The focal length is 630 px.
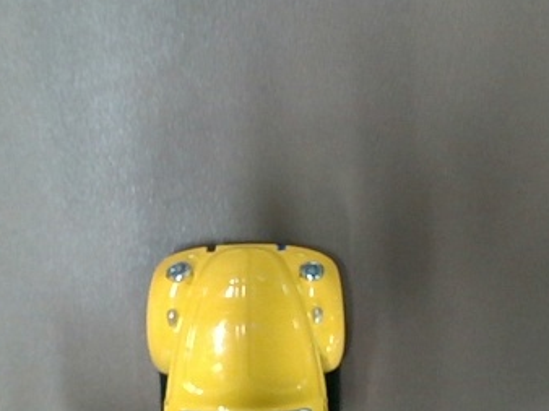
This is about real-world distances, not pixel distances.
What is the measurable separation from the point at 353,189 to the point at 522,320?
0.056 meters

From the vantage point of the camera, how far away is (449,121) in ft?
0.506

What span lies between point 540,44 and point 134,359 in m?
0.127

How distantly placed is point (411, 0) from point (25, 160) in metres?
0.101

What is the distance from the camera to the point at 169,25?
15.1 cm

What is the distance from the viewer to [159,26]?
0.151m

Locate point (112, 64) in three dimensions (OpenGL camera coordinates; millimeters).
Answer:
(-39, 34, -152)

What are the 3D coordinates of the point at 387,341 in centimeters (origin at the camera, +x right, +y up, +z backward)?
(2.9, -3.5, -15.9)

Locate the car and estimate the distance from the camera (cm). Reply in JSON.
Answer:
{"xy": [244, 350], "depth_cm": 13.7}

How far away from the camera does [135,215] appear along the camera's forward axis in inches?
6.13

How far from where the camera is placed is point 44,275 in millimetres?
157

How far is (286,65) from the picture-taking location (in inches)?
5.99

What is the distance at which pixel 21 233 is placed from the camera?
156mm

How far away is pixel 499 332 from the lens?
15.9cm

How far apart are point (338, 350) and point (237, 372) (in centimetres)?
2.6
